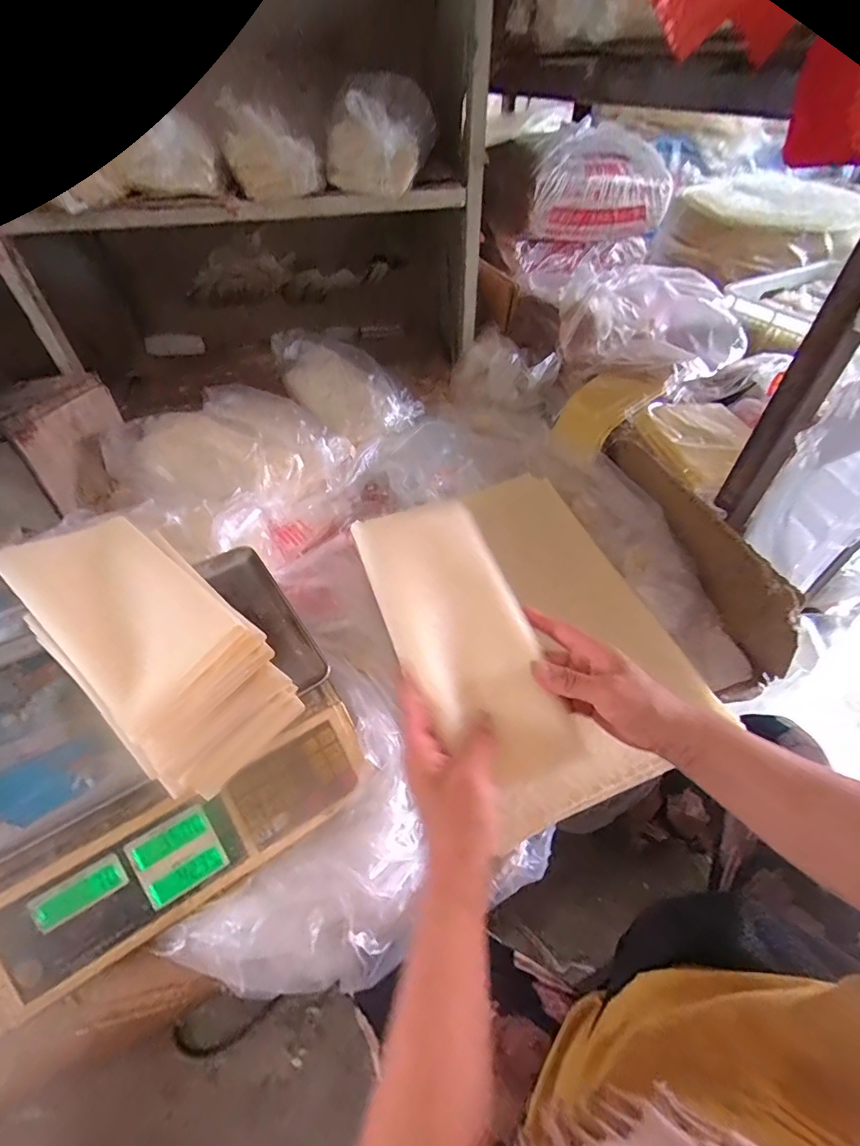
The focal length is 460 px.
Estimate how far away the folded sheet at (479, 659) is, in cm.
42.3
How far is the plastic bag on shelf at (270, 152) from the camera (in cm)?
67.7
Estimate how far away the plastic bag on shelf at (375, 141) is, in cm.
70.4
